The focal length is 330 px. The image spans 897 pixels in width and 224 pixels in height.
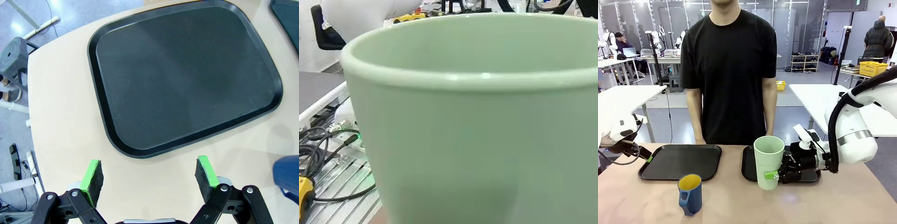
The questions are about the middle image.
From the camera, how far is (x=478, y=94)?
0.176 ft

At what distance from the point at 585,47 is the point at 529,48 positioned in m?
0.022

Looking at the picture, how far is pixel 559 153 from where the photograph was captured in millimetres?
58

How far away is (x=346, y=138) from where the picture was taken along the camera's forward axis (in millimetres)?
739

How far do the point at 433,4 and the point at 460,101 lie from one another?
2.365m

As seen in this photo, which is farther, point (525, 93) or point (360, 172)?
point (360, 172)

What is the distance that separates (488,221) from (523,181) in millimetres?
13

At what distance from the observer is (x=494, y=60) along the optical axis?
126 mm

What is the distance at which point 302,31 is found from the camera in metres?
2.853

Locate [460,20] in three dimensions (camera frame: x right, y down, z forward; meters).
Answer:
(0.004, -0.034, 0.119)

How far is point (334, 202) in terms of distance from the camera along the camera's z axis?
24.48 inches

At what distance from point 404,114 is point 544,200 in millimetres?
32

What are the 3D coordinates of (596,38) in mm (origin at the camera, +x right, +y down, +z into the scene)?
(49, -25, 101)

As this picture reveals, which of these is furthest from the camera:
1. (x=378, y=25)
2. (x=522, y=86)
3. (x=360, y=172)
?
(x=360, y=172)

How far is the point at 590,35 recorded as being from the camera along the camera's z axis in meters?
0.103

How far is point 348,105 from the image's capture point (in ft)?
2.529

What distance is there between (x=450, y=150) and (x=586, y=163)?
27 mm

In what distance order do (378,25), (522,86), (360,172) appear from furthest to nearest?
(360,172)
(378,25)
(522,86)

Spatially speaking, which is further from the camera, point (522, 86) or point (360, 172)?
point (360, 172)

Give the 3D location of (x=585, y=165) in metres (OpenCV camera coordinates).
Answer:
(0.027, 0.011, 0.061)

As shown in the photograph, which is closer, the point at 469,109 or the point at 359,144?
the point at 469,109

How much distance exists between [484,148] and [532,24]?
75mm

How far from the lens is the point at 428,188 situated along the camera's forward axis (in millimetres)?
68
